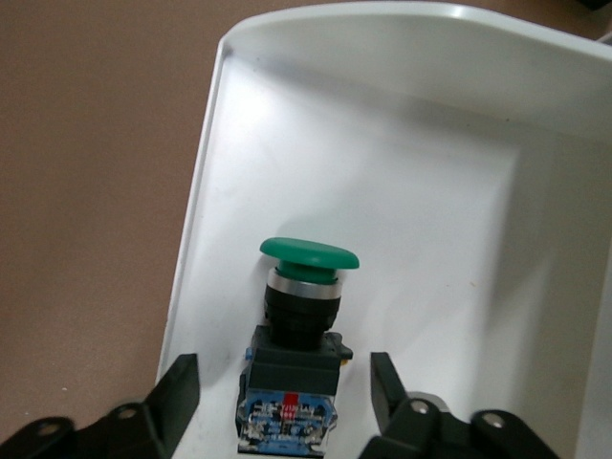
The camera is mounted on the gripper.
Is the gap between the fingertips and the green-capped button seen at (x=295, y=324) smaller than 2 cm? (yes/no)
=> no
